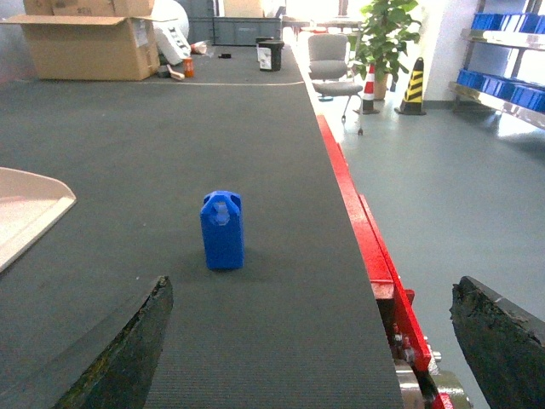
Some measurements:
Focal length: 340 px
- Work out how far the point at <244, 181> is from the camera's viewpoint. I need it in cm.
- 64.6 centimeters
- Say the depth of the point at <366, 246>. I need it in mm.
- 475 millimeters
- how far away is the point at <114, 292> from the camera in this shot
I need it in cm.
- 38.9 centimeters
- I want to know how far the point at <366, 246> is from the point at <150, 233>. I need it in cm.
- 30.7 centimeters
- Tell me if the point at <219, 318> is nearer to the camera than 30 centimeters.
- No
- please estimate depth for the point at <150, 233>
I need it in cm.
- 48.9 centimeters
